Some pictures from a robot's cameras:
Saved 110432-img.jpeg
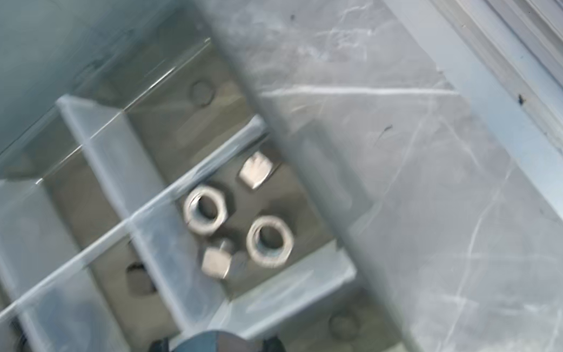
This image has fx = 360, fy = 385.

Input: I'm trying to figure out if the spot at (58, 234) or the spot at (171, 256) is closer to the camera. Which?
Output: the spot at (171, 256)
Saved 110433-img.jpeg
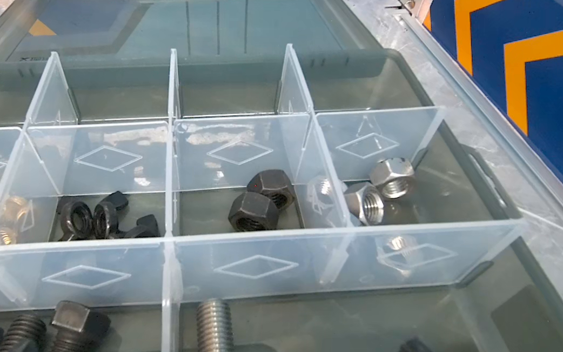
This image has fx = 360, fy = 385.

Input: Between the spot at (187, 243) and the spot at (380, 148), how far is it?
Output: 5.1 in
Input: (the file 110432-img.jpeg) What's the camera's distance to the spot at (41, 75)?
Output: 8.4 in
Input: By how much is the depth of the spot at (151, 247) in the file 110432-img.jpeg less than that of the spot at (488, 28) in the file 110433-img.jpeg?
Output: 9.8 in
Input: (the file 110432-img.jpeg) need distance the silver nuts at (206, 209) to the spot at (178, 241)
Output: 1.1 in
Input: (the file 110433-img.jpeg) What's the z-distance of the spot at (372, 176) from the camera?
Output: 9.2 in
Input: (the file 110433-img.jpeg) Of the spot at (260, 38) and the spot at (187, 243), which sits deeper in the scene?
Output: the spot at (260, 38)
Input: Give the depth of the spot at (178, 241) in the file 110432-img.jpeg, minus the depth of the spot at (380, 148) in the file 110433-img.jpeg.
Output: -1.4 in
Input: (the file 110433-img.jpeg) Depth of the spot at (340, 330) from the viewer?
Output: 7.4 in
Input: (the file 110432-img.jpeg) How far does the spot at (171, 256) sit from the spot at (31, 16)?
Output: 7.0 in
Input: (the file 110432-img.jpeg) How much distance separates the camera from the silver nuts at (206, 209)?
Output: 8.2 in
